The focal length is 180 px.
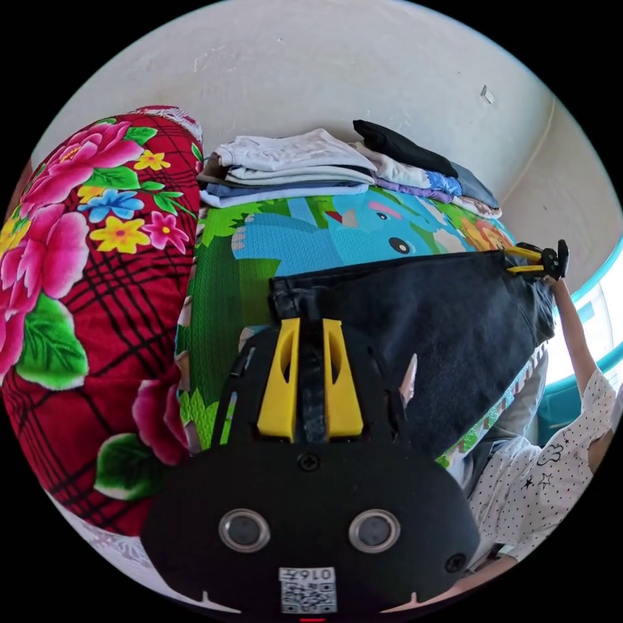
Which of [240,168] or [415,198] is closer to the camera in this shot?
[240,168]

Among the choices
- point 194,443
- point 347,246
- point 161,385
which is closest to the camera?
point 161,385

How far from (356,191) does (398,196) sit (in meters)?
0.21

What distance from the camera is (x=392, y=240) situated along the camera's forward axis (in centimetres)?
41.3

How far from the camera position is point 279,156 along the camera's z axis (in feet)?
1.22

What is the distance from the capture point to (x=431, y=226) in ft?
1.63

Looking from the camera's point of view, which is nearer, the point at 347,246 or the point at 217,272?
the point at 217,272

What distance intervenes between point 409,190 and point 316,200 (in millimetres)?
443

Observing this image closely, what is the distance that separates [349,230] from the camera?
15.90 inches

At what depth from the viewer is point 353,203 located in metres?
0.47

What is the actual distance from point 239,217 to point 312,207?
7.39 inches

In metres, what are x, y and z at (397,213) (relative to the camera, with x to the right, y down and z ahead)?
(0.267, -0.329, 0.488)

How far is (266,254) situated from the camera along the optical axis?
330 millimetres

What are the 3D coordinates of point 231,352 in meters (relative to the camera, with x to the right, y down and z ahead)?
(-0.114, 0.048, 0.237)

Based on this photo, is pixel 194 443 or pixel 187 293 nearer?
pixel 194 443

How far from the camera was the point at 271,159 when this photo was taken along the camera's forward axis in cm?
34.9

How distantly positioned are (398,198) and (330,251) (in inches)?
17.88

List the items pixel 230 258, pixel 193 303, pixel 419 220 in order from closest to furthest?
pixel 193 303 → pixel 230 258 → pixel 419 220

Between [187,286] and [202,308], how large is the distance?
1.90 inches

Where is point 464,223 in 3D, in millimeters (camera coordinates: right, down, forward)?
(689, -428, 590)

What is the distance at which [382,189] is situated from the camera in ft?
1.84

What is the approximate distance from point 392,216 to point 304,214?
0.27m

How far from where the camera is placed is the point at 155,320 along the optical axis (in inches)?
6.31
